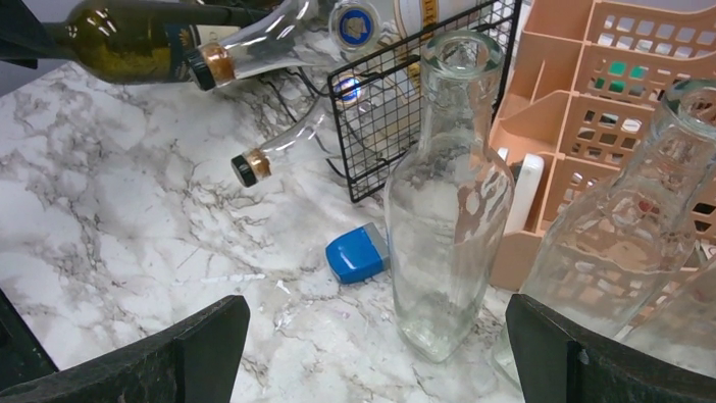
1. The wine bottle at 125,38, left or right of the fingertips, and how much?
227 mm left
2. How much more must the gripper move forward for its fingers to be level with the wine bottle at 125,38?
302 mm
